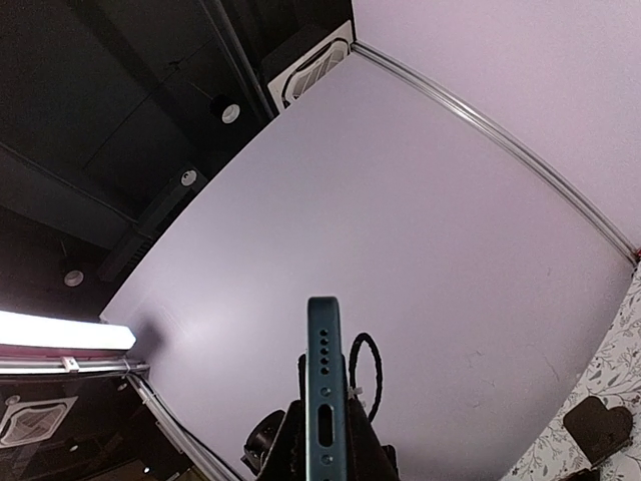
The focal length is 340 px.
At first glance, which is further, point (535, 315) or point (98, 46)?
point (98, 46)

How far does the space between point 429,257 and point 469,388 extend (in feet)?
0.959

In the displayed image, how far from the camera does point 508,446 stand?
21.85 inches

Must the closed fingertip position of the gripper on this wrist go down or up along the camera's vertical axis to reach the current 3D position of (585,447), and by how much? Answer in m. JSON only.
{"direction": "down", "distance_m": 0.246}

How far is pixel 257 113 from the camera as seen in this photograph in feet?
8.936

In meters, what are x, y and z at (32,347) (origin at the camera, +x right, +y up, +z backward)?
(-0.469, -0.177, -0.396)

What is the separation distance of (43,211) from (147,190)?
3.712 feet

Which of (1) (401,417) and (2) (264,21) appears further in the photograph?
(2) (264,21)

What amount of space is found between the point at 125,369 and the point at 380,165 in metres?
0.747

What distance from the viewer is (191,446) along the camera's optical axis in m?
0.632

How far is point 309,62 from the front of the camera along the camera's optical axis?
8.116ft

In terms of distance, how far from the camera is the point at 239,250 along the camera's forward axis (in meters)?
0.764

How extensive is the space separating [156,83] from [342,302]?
94.43 inches

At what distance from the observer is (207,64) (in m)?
2.439

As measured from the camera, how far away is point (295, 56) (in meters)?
2.378

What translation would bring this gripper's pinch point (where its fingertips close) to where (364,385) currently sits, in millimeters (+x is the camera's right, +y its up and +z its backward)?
(84, -244, -549)

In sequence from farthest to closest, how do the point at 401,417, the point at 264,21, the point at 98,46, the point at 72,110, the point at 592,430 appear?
the point at 264,21 > the point at 72,110 > the point at 98,46 > the point at 401,417 > the point at 592,430

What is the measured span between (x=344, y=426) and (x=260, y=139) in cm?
84.0

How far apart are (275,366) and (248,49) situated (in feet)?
8.596

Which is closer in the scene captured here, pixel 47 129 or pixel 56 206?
pixel 47 129

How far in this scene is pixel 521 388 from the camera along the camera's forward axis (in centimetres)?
59.0

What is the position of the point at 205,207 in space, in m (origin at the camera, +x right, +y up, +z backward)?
(-0.285, 0.074, -0.807)

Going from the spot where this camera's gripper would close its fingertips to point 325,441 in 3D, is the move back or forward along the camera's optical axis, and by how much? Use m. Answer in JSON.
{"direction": "back", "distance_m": 0.026}

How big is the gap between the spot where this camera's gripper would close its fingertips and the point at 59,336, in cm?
61.1

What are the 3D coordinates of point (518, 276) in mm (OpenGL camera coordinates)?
(428, -82, -658)

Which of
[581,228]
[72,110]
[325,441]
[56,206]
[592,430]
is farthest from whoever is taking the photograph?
[56,206]

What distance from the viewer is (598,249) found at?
637 millimetres
